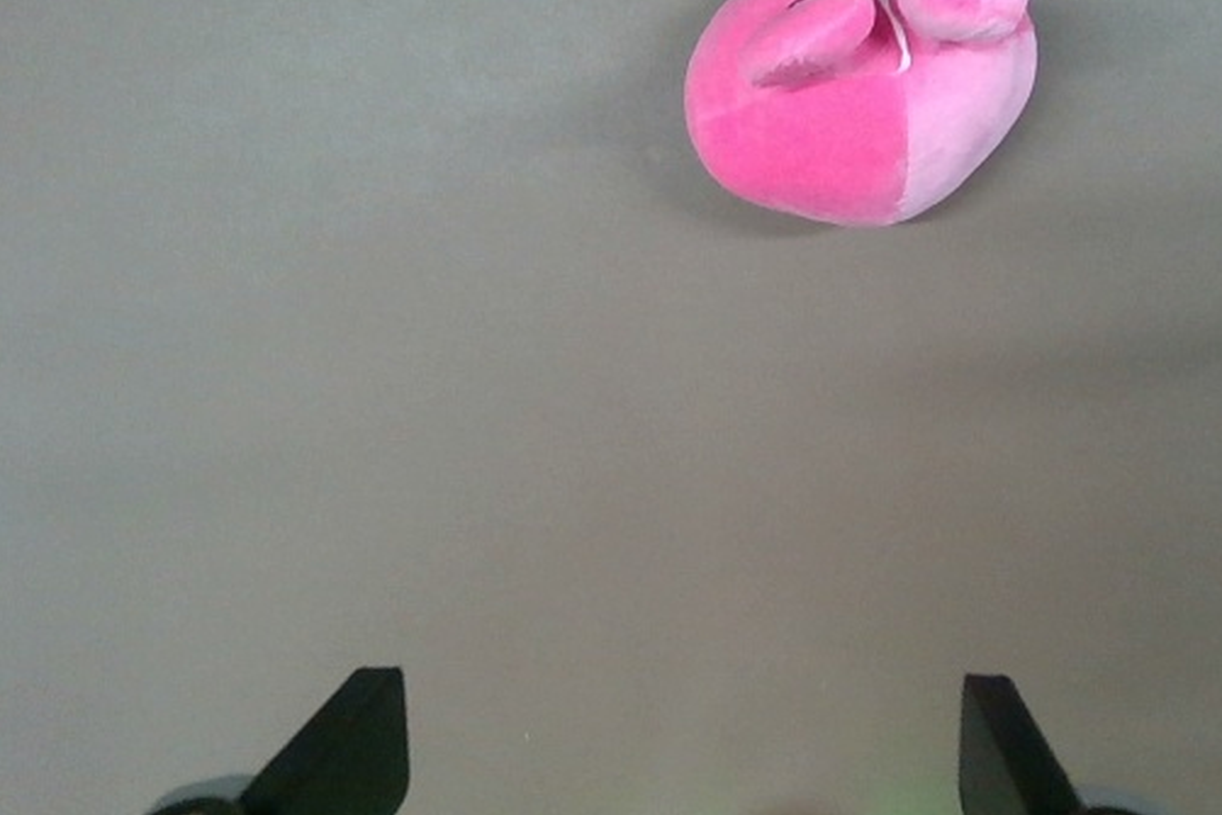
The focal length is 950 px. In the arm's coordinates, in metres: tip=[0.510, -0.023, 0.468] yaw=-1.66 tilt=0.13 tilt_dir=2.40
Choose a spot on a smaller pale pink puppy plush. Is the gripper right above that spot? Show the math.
Smaller pale pink puppy plush: pixel (865, 69)
Going straight down, the gripper lands at: (783, 337)
Error right in the picture ≈ 0.044 m
Error up in the picture ≈ 0.146 m
Picture right, in the arm's axes = (cos(yaw), sin(yaw)) = (cos(-1.66), sin(-1.66)) = (-0.089, -0.996)
Picture up, in the arm's axes = (-sin(yaw), cos(yaw)) = (0.996, -0.089)
Move = error right × picture right + error up × picture up = 0.044 × (-0.089, -0.996) + 0.146 × (0.996, -0.089) = (0.141, -0.057) m
Goal = tip + move = (0.510, -0.023) + (0.141, -0.057) = (0.651, -0.080) m
Length of the move = √(0.141² + (-0.057)²) = 0.152 m
Lined up (within 0.02 m)? 0.152 ≥ 0.02, so no
